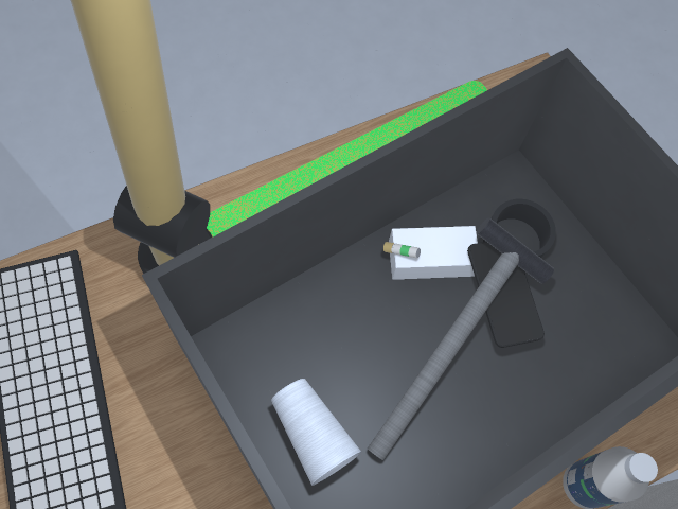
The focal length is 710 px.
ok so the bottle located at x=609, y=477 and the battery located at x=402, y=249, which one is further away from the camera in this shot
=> the battery
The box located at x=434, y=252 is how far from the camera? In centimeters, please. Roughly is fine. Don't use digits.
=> ninety-eight centimetres
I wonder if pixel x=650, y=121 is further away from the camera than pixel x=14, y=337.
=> yes
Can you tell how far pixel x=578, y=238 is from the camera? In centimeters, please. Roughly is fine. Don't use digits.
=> one hundred five centimetres
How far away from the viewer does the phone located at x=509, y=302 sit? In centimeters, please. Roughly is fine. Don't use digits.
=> ninety-four centimetres
